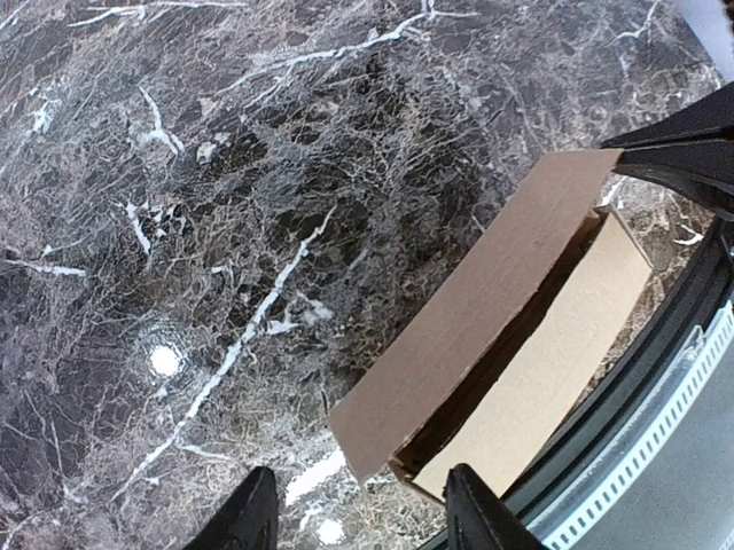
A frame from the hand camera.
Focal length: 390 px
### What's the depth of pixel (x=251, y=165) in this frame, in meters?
0.253 m.

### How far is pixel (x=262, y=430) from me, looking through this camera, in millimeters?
247 mm.

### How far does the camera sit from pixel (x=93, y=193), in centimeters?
23.8 cm.

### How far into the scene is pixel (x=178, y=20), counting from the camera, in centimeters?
24.9 cm.

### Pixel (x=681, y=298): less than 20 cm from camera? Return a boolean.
False

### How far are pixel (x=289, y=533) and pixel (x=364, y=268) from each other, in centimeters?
20.3 cm.

